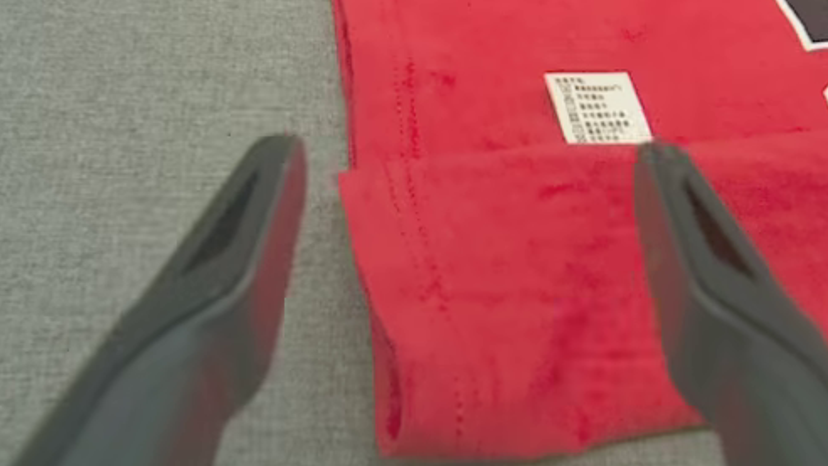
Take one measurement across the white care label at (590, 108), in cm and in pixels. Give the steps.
Real span ≈ 2.4 cm
Endpoints: (555, 110), (641, 107)
Span in pixels = sqrt((641 - 555)^2 + (110 - 107)^2) = 86 px
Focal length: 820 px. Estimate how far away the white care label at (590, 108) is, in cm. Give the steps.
Distance = focal length * real span / span in pixels = 820 * 2.4 / 86 = 22.9 cm
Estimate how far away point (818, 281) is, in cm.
19.7
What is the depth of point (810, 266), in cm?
20.0
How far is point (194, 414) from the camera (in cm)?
7.1
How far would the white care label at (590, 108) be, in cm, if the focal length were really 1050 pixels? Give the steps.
Distance = focal length * real span / span in pixels = 1050 * 2.4 / 86 = 29.3 cm
